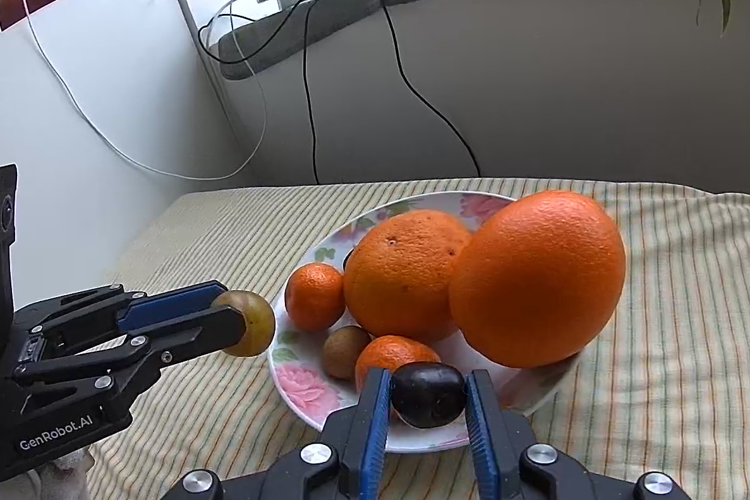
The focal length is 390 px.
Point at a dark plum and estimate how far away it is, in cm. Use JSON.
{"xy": [427, 394], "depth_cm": 11.2}
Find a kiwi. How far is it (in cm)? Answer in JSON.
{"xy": [345, 350], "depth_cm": 18.7}
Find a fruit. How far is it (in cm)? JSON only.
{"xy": [255, 323], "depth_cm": 16.4}
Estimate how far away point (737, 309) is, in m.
0.174
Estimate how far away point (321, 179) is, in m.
0.614
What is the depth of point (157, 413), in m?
0.219
